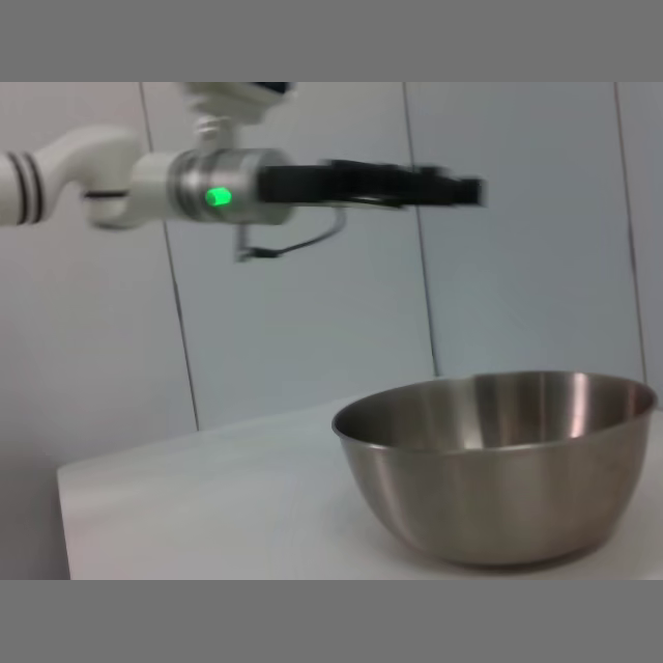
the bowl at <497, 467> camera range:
35cm
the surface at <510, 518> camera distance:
36cm
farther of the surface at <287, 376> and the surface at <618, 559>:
The surface at <287, 376>
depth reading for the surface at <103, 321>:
80cm
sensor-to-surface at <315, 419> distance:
84cm
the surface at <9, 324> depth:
76cm
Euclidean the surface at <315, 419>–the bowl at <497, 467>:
51cm
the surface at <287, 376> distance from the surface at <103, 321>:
26cm
